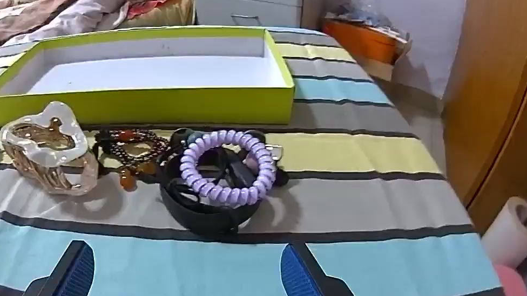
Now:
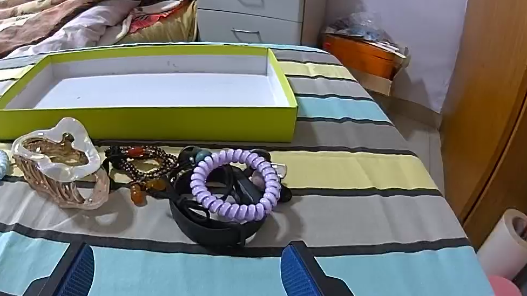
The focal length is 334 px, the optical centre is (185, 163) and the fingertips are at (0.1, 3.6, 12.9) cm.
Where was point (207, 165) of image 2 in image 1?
[198, 147]
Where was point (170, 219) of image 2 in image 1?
[160, 204]
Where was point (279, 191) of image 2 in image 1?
[274, 174]
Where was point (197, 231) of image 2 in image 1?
[188, 216]
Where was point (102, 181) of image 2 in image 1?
[91, 166]
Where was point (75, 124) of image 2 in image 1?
[63, 108]
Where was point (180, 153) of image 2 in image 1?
[172, 136]
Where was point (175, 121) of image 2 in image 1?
[168, 103]
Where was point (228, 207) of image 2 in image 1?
[219, 191]
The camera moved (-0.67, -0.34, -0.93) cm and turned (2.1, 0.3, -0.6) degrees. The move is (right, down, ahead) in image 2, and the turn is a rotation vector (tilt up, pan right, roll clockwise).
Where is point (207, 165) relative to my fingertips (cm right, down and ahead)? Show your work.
Match in image 1: (198, 147)
Lens distortion: small
With the camera's turn undone = (198, 147) rotated by (-2.1, -0.3, 0.6) degrees = (196, 159)
Disparity in x = 196 - 207 = -11 px
Pixels from centre = 196 - 185 = 11 px
Depth = (focal length * move right - pixels from centre * move ahead) / disparity = (334 * (-0.67) - 11 * (-0.93)) / (-11) = (-223.78 - (-10.23)) / (-11) = -213.55 / (-11) = 19.4 cm
Right of the camera = (x - centre x) * depth / focal length = (207 - 185) * 19.4 / 334 = 1.3 cm
Down from the camera = (y - centre y) * depth / focal length = (165 - 163) * 19.4 / 334 = 0.1 cm
From the fingertips = (right, down, depth) - fingertips = (1.3, 0.1, 19.4) - (0.1, 3.6, 12.9) = (1.2, -3.5, 6.5) cm
Between the fingers? no
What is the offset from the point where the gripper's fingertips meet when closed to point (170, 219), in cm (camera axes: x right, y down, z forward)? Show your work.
Match in image 1: (160, 204)
Lens distortion: small
With the camera's turn undone = (160, 204) rotated by (-2.1, -0.3, 0.6) degrees = (158, 216)
Disparity in x = 158 - 170 = -12 px
Pixels from centre = 158 - 185 = -27 px
Depth = (focal length * move right - pixels from centre * move ahead) / disparity = (334 * (-0.67) - (-27) * (-0.93)) / (-12) = (-223.78 - 25.11) / (-12) = -248.89 / (-12) = 20.7 cm
Right of the camera = (x - centre x) * depth / focal length = (170 - 185) * 20.7 / 334 = -0.9 cm
Down from the camera = (y - centre y) * depth / focal length = (219 - 163) * 20.7 / 334 = 3.5 cm
From the fingertips = (right, down, depth) - fingertips = (-0.9, 3.5, 20.7) - (0.1, 3.6, 12.9) = (-1.0, -0.1, 7.8) cm
Between the fingers? no
